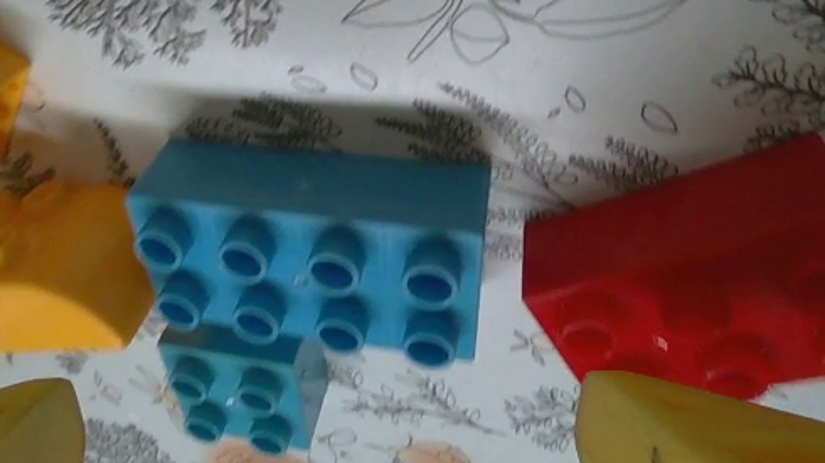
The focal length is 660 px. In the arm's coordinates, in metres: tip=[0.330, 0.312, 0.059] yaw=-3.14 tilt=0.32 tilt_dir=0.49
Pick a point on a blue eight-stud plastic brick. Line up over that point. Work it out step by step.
Blue eight-stud plastic brick: at (308, 258)
Going straight down, the gripper lands at: (368, 282)
Gap right in the picture ≈ -0.011 m
Gap up in the picture ≈ 0.004 m
Picture right, in the arm's axes = (cos(yaw), sin(yaw)) = (cos(-3.14), sin(-3.14)) = (-1.000, -0.002)
Picture up, in the arm's axes = (-sin(yaw), cos(yaw)) = (0.002, -1.000)
Move = gap right * picture right + gap up * picture up = -0.011 * (-1.000, -0.002) + 0.004 * (0.002, -1.000) = (0.011, -0.004) m
Target = tip + move = (0.330, 0.312) + (0.011, -0.004) = (0.341, 0.308) m
Length of the move = sqrt(0.011^2 + (-0.004)^2) = 0.012 m
Lined up to begin with (within 0.02 m)? 0.012 < 0.02, so yes
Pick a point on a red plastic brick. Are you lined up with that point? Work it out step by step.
Red plastic brick: at (696, 258)
Going straight down, the gripper lands at: (368, 282)
Gap right in the picture ≈ 0.048 m
Gap up in the picture ≈ 0.016 m
Picture right, in the arm's axes = (cos(yaw), sin(yaw)) = (cos(-3.14), sin(-3.14)) = (-1.000, -0.002)
Picture up, in the arm's axes = (-sin(yaw), cos(yaw)) = (0.002, -1.000)
Move = gap right * picture right + gap up * picture up = 0.048 * (-1.000, -0.002) + 0.016 * (0.002, -1.000) = (-0.048, -0.016) m
Target = tip + move = (0.330, 0.312) + (-0.048, -0.016) = (0.282, 0.296) m
Length of the move = sqrt((-0.048)^2 + (-0.016)^2) = 0.051 m
Lined up (within 0.02 m)? 0.051 >= 0.02, so no
